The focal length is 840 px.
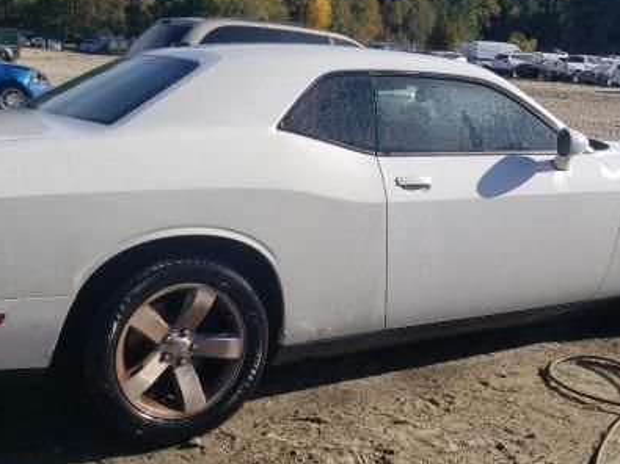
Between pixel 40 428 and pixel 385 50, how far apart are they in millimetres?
2339

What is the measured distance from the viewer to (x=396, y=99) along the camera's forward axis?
373 cm

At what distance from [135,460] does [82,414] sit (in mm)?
434

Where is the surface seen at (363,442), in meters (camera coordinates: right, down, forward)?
(0.21, 0.85, 3.34)

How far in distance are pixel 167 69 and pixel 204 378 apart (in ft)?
4.37

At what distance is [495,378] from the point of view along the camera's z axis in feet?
13.3

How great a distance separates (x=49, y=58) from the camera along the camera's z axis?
4875 centimetres

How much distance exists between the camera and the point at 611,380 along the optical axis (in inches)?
162

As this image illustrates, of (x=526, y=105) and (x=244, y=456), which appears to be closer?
(x=244, y=456)

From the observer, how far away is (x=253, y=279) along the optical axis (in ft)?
10.9

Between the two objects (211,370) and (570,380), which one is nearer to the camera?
(211,370)

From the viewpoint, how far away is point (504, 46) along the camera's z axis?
2240 inches

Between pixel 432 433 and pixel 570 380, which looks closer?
pixel 432 433

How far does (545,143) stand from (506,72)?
155ft

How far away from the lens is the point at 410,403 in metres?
3.72

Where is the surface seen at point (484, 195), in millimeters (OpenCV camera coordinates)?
(776, -164, 3750)

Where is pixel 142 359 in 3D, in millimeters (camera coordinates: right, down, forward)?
(-631, 481, 3122)

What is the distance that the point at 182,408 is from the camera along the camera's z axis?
3198mm

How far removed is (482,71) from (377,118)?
0.83m

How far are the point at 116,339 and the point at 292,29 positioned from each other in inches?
309

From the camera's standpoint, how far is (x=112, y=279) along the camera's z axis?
3.01 metres
